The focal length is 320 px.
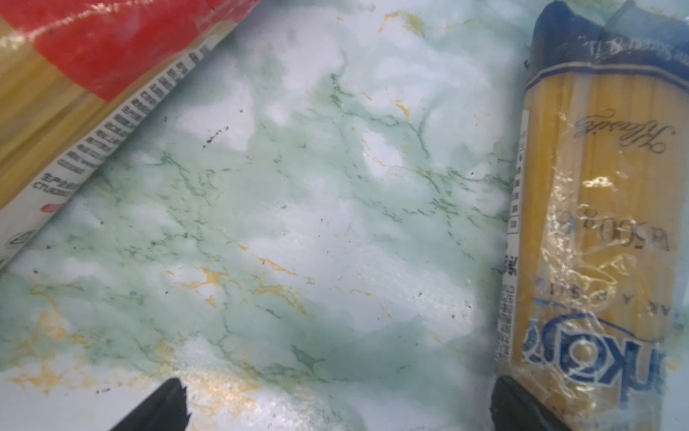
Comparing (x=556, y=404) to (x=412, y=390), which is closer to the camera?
(x=556, y=404)

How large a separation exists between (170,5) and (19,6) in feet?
0.140

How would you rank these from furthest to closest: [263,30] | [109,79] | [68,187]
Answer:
1. [263,30]
2. [68,187]
3. [109,79]

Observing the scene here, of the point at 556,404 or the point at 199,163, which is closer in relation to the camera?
the point at 556,404

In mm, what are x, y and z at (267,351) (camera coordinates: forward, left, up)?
(143, 35, -58)

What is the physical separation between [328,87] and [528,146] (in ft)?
0.304

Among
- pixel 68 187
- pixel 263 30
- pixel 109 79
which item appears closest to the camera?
pixel 109 79

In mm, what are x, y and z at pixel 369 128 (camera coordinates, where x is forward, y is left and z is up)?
(153, -13, 40)

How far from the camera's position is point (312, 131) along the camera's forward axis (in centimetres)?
15.2

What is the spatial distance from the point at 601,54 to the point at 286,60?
0.133 meters

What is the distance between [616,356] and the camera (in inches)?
4.54

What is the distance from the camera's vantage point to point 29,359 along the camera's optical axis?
0.456 ft

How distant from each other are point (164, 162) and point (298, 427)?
0.429 feet

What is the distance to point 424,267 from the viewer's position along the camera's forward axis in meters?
0.149

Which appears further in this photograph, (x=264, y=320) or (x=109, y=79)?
(x=264, y=320)

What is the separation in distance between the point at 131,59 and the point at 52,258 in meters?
0.098

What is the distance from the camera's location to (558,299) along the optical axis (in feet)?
0.398

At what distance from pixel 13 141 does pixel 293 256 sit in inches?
4.22

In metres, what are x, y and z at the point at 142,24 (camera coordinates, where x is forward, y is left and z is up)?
(0.107, 0.070, 0.062)

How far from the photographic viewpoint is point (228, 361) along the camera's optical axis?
0.142 m

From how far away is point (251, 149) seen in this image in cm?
15.0

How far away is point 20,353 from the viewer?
139 mm

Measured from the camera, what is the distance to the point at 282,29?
15.6cm
